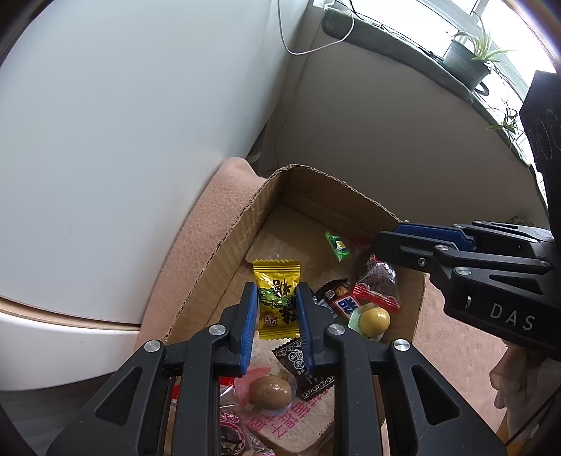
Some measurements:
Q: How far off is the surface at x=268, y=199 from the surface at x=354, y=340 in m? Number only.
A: 0.149
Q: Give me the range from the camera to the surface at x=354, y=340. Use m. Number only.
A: 0.070
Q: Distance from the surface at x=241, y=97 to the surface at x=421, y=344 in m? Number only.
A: 0.399
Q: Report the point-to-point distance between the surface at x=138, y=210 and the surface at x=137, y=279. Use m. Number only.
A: 0.063
